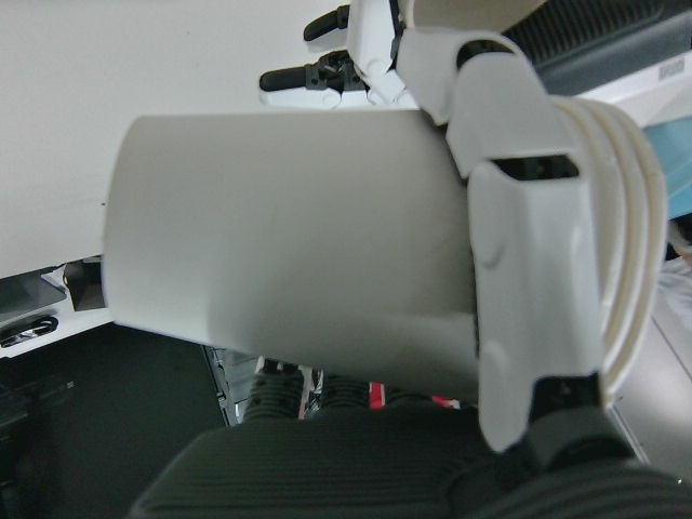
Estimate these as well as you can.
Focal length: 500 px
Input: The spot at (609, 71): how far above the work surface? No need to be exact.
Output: about 26 centimeters
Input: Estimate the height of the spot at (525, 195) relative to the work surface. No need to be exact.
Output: about 30 centimeters
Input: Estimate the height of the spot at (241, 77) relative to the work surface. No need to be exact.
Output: about 0 centimeters
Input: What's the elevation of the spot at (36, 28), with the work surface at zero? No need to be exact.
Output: about 0 centimeters
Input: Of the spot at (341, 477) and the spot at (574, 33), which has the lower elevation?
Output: the spot at (574, 33)
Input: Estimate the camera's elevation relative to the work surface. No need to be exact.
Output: about 33 centimeters
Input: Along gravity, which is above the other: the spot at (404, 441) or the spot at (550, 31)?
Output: the spot at (404, 441)
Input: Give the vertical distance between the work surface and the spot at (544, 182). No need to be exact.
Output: about 30 centimeters
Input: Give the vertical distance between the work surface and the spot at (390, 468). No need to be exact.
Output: about 33 centimeters
